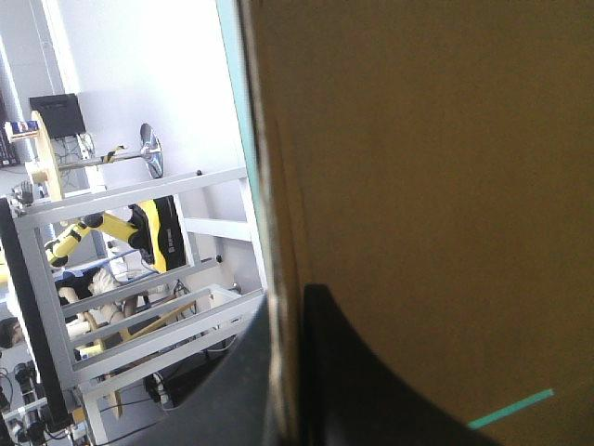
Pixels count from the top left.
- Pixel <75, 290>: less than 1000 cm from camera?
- Yes
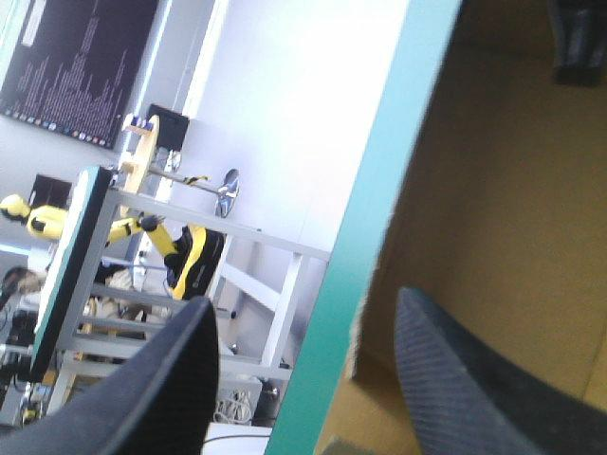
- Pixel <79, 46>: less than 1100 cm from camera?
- Yes
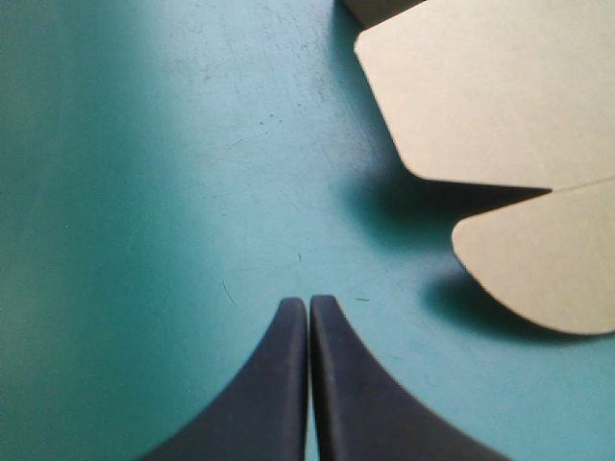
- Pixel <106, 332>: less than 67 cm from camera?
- Yes
